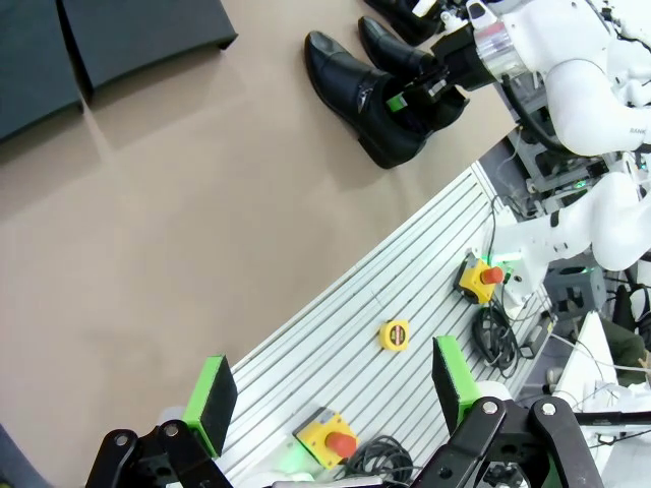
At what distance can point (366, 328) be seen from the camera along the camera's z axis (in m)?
0.68

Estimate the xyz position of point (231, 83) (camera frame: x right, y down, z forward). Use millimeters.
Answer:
(-143, -244, 495)

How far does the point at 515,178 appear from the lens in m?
2.44

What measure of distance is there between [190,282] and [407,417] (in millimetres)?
520

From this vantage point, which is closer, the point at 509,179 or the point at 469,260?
the point at 469,260

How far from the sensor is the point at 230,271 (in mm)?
445

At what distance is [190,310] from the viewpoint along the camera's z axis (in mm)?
412

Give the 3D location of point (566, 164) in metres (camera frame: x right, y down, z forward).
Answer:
(1.797, -0.648, 2.351)

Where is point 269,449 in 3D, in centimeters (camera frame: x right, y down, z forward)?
(-9.9, 33.1, 54.6)

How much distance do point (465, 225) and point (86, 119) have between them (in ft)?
2.68

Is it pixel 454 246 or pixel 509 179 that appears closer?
pixel 454 246

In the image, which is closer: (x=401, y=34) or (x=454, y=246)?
(x=401, y=34)

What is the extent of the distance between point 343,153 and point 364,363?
0.38 m

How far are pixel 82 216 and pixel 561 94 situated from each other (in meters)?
0.59

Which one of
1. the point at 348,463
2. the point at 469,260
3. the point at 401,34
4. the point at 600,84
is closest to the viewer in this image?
the point at 600,84

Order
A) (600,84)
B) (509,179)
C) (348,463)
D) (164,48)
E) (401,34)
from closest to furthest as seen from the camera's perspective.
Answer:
(600,84)
(164,48)
(348,463)
(401,34)
(509,179)

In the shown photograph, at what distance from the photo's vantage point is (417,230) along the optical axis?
79.2 cm

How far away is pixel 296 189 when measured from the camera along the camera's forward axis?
1.682ft

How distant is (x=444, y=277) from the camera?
804 millimetres

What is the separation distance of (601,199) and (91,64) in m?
0.92

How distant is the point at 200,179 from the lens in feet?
1.47

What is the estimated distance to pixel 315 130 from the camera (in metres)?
0.55

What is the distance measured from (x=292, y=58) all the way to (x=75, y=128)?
358 millimetres
